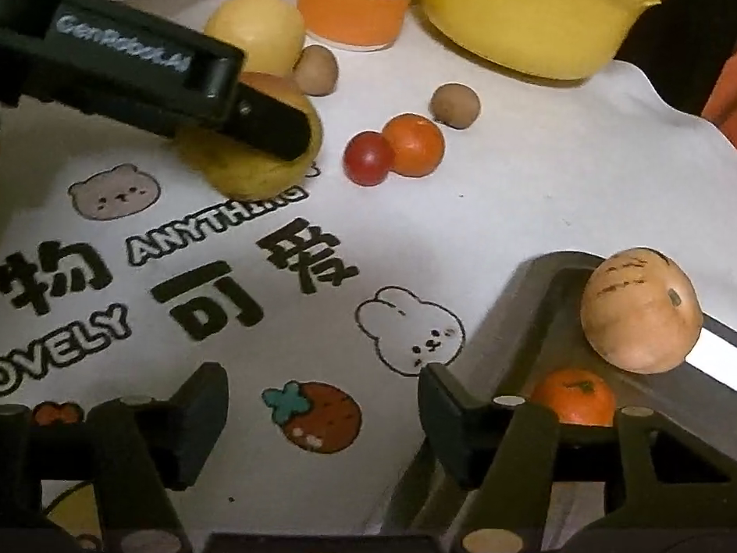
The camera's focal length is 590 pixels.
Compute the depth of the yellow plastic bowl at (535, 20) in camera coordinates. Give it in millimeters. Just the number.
366
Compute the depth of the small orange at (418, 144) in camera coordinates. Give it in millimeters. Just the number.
275
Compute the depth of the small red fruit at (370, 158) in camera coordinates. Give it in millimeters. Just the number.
266
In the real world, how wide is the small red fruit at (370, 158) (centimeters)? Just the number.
2
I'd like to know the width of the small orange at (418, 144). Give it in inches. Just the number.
1
